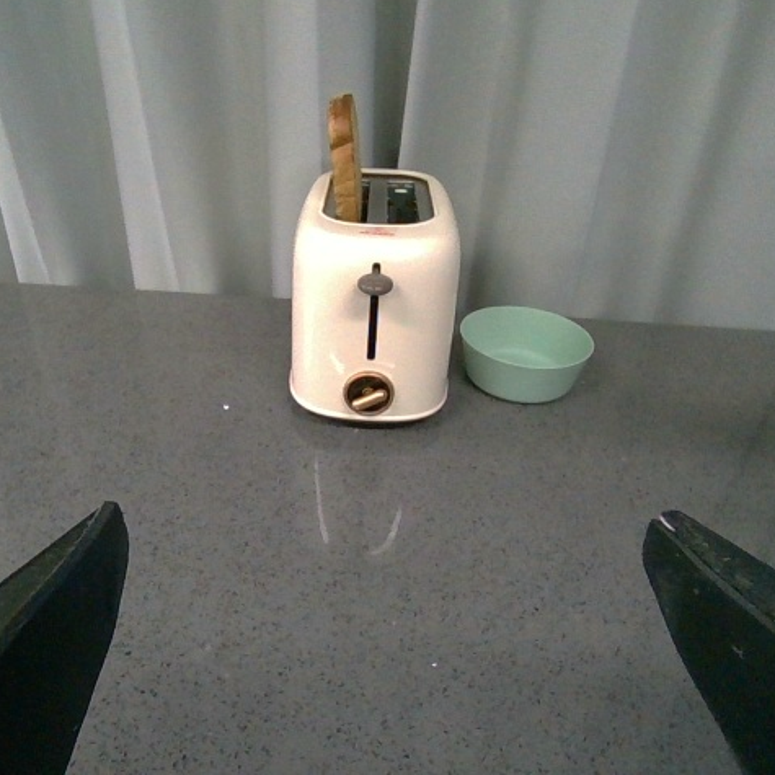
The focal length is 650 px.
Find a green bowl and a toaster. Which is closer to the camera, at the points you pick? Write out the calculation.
Green bowl: at (509, 366), depth: about 55.2 cm
Toaster: at (376, 278), depth: about 45.0 cm
Compare the depths: 45.0 < 55.2
Closer: toaster
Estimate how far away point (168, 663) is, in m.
0.354
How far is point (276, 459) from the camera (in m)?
0.510
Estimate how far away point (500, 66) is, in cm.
62.3
